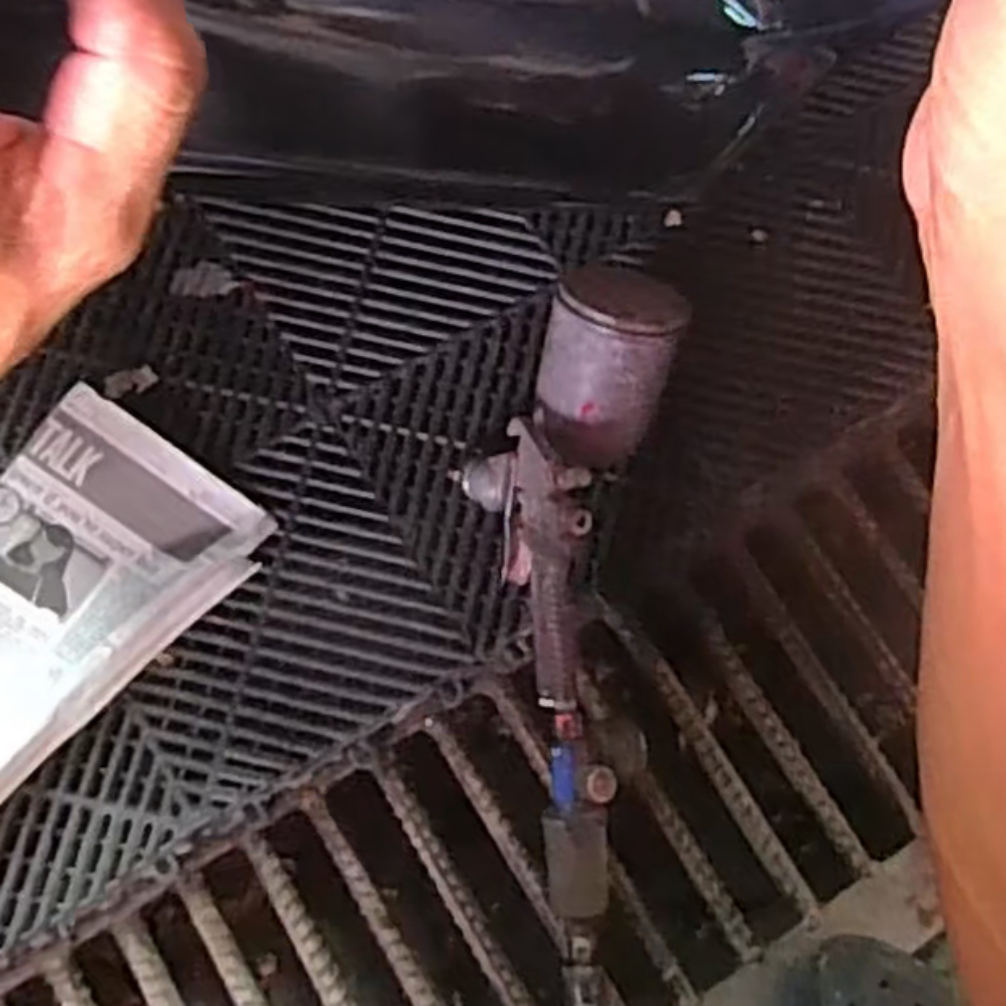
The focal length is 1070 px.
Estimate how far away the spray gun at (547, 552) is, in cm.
65.3
